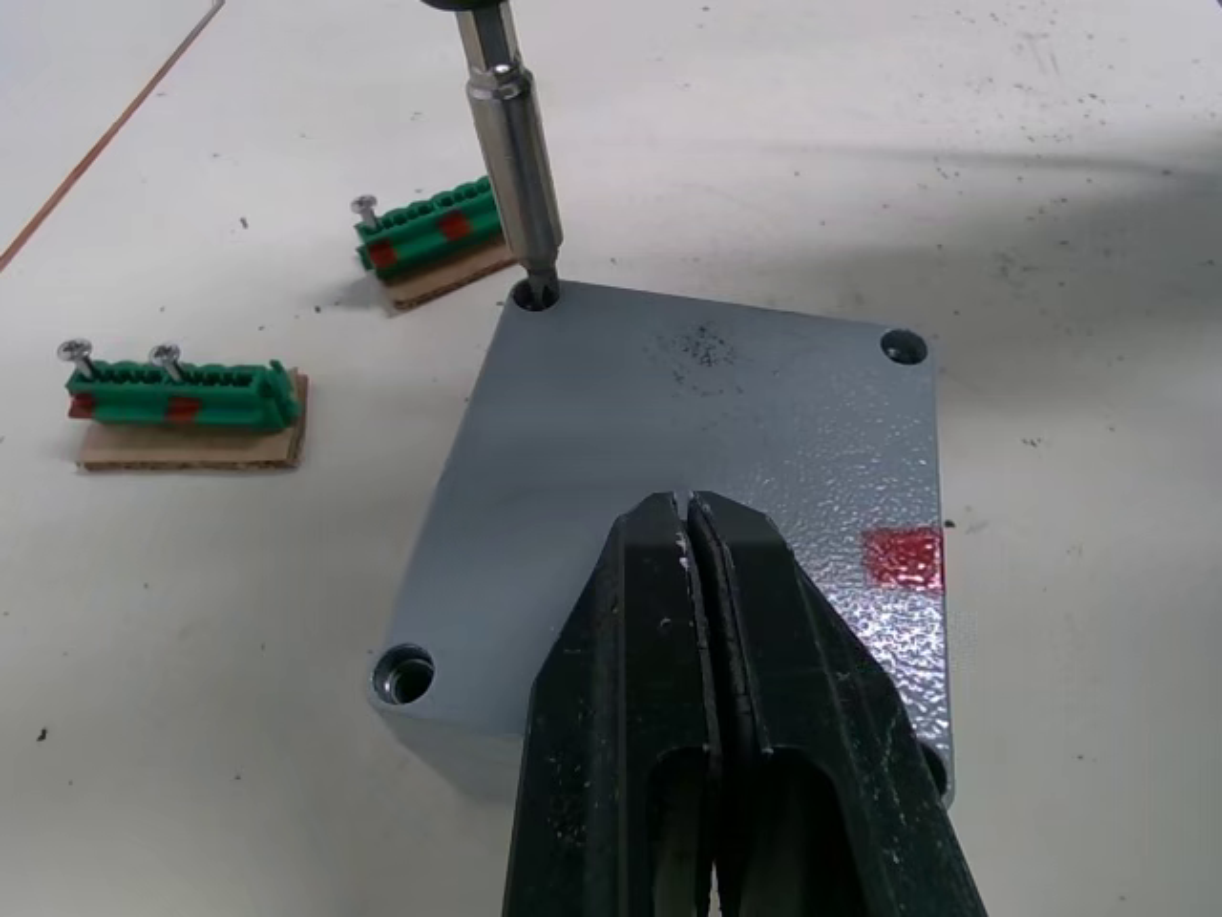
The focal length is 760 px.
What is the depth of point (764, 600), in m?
0.074
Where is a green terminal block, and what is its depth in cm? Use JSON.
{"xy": [417, 234], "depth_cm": 20.0}
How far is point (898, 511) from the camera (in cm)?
10.6
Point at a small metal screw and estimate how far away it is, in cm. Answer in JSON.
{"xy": [73, 352], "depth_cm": 16.5}
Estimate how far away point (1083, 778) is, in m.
0.138
